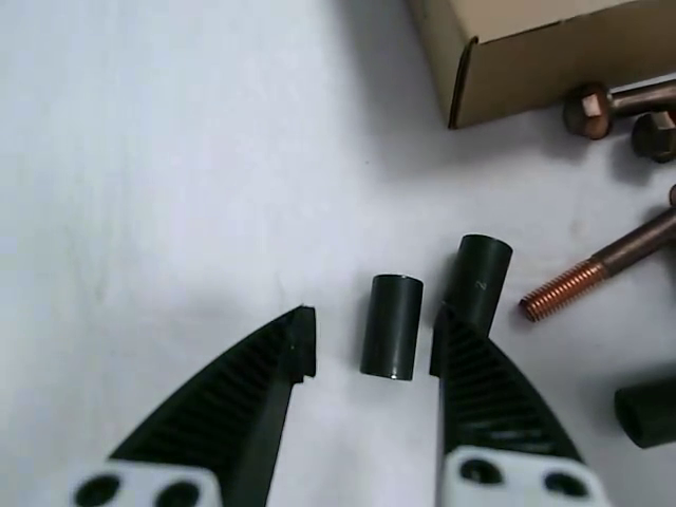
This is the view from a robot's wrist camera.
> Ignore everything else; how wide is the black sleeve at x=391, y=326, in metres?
The black sleeve at x=391, y=326: about 0.017 m.
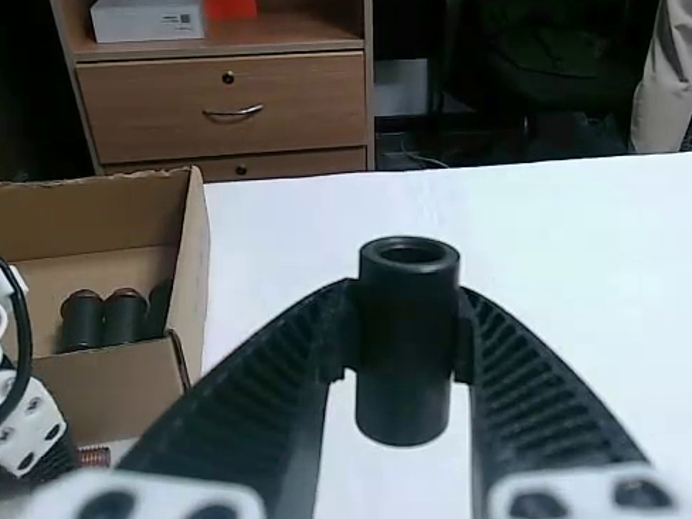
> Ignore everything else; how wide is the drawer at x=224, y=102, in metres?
The drawer at x=224, y=102: about 0.152 m.
